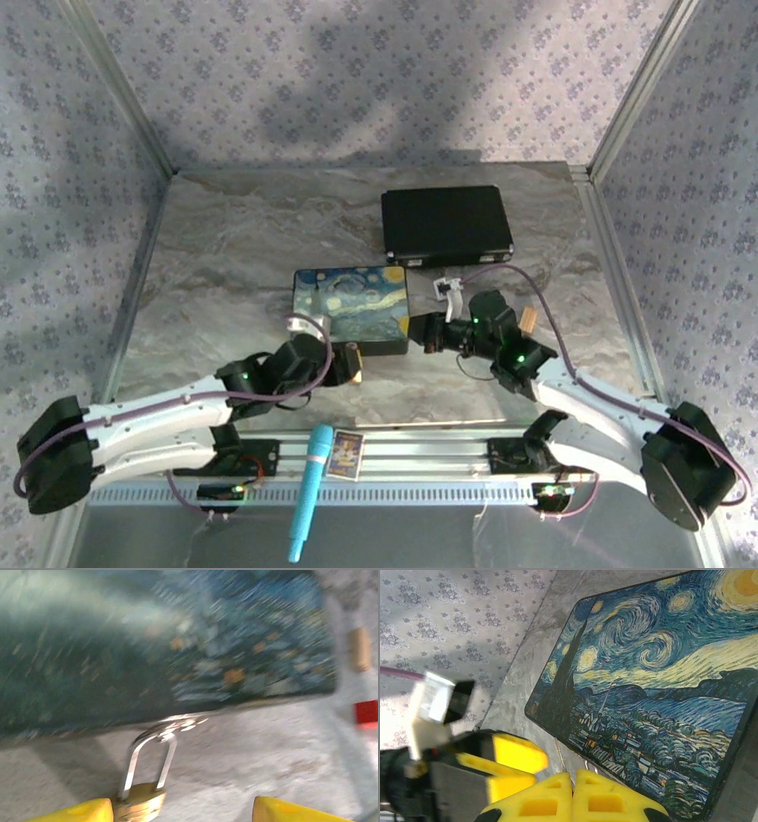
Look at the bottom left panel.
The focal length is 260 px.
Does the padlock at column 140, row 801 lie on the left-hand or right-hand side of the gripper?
left
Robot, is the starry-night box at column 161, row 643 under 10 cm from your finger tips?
yes
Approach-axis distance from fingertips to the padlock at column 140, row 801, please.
4.0 cm
